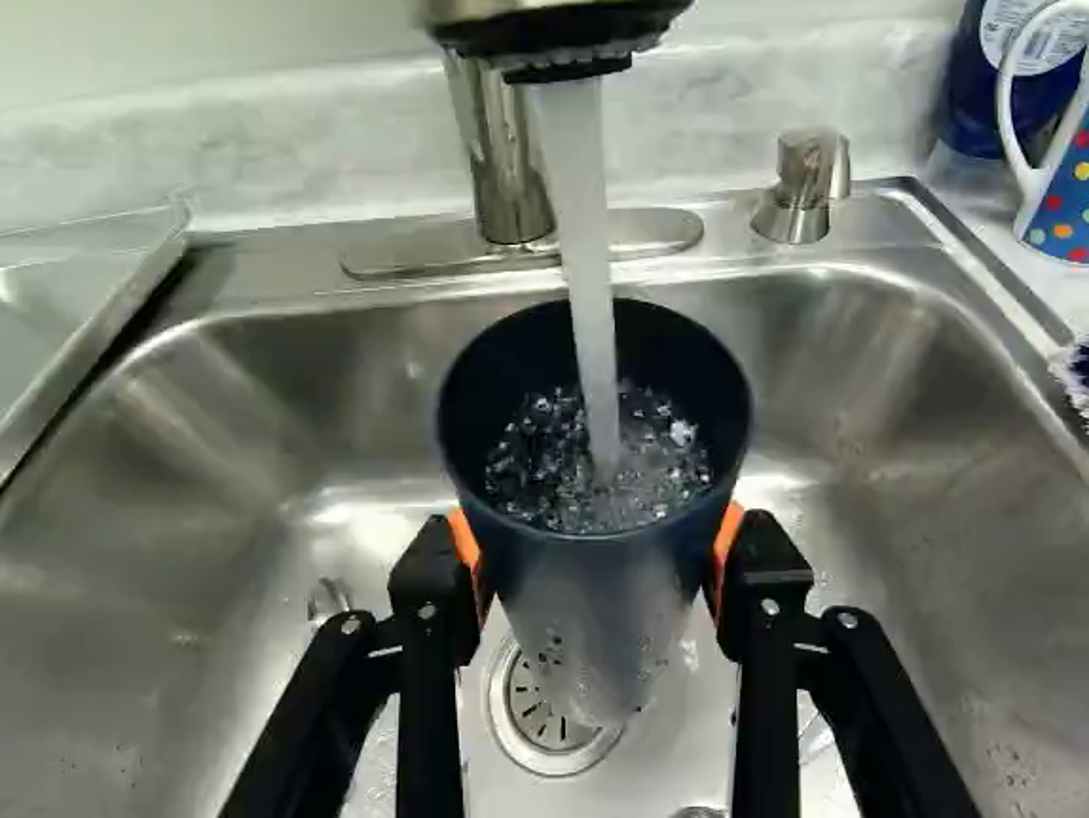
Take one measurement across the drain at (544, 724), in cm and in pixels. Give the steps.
Actual size ≈ 9.9 cm
Edge pixels: (488, 678), (593, 765)
Size in the image = √((593 - 488)² + (765 - 678)²) = 136 px
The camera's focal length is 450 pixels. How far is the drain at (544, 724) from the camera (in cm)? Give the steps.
Distance from the camera = focal length × actual size / size in the image = 450 × 9.9 / 136 = 32.8 cm
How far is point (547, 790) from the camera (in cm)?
31.3
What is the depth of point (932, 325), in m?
0.279
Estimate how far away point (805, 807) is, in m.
0.293
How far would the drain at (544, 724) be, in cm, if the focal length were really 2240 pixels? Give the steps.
Distance from the camera = focal length × actual size / size in the image = 2240 × 9.9 / 136 = 163.1 cm
